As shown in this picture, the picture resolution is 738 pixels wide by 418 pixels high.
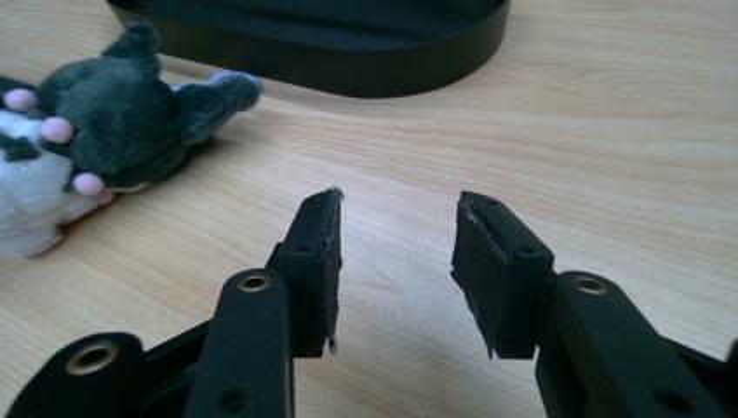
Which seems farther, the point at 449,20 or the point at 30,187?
the point at 449,20

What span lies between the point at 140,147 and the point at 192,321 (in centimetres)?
7.9

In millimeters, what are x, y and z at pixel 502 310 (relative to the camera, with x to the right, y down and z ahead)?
(27, 20, 75)

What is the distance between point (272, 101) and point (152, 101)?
0.221 ft

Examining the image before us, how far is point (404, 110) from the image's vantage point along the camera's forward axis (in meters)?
0.203

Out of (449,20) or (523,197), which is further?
(449,20)

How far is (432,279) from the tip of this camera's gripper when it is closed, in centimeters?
4.3

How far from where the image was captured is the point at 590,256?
0.145 m

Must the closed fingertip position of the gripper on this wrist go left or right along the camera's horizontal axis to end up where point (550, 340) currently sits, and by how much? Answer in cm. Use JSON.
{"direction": "right", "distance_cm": 2.5}

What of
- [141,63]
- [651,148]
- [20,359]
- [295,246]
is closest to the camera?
[295,246]

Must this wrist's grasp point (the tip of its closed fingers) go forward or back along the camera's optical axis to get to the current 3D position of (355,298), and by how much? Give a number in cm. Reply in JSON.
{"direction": "forward", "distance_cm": 3.2}

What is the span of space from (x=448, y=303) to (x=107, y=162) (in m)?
0.153

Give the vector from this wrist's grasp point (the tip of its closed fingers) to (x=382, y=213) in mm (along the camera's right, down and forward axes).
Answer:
(-3, -5, 54)

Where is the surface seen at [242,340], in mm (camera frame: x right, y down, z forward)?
(-18, 19, 55)

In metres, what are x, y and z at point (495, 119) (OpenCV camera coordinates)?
(0.065, -0.046, 0.193)

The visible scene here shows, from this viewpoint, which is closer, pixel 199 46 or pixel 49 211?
pixel 49 211

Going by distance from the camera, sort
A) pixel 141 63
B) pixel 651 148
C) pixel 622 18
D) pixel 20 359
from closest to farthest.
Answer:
pixel 20 359, pixel 651 148, pixel 141 63, pixel 622 18

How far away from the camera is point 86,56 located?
0.887 ft

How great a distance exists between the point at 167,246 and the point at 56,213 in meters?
0.047

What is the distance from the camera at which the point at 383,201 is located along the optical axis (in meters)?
0.170

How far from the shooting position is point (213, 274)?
0.514 ft

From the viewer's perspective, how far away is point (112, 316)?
15.0 cm

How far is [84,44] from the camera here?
282 mm

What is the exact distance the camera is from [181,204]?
0.593 ft

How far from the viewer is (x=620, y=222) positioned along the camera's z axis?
6.00 inches

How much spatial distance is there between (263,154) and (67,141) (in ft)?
0.266
